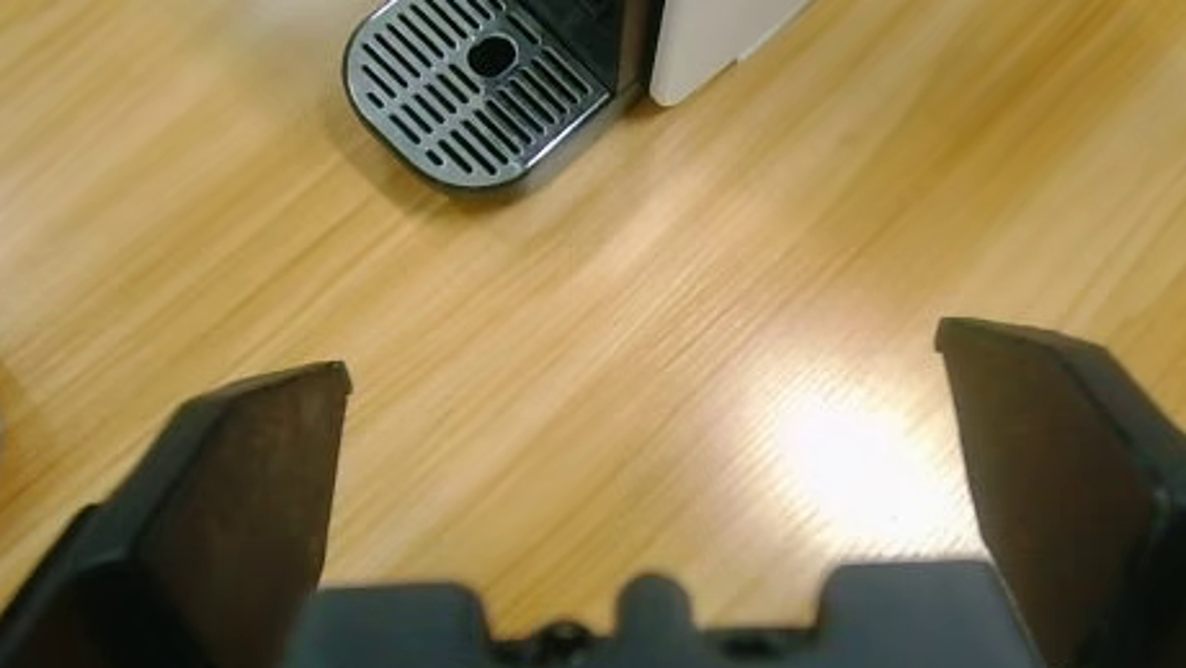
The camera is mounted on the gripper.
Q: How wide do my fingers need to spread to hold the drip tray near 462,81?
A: 8.4 centimetres
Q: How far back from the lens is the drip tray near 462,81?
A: 29.0 centimetres
